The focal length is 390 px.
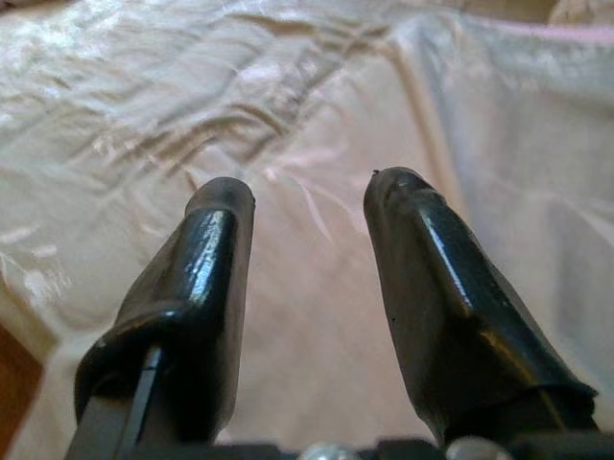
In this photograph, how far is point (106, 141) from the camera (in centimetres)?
57.1

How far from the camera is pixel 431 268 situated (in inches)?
2.49

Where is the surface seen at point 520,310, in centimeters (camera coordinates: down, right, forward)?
(1.5, 3.7, 6.6)

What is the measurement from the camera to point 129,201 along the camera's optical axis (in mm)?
495

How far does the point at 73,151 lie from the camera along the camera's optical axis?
1.879 feet

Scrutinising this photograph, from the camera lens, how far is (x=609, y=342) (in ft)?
0.638

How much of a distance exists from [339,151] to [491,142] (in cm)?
12.0

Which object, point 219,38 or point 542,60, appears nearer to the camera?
point 542,60

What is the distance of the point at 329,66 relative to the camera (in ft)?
1.921

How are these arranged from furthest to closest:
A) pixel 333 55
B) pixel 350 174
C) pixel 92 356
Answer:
pixel 333 55 → pixel 350 174 → pixel 92 356

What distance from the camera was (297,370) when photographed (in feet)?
0.730

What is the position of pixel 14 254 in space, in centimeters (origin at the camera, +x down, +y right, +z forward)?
(3.6, -35.8, 47.5)

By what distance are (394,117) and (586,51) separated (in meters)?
0.176

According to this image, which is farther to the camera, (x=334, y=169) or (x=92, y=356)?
(x=334, y=169)

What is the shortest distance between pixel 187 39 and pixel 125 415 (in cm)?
76.0

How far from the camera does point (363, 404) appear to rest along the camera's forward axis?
202mm

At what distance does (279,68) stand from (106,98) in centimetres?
29.4

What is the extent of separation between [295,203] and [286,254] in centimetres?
4.8

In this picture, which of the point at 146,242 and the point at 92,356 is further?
the point at 146,242

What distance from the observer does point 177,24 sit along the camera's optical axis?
2.431ft

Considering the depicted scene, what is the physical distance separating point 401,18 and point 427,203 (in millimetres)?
637

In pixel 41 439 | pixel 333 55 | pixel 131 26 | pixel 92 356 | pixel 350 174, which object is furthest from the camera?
pixel 131 26

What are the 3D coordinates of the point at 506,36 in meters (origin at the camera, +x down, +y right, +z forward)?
(-0.184, 0.196, 0.376)
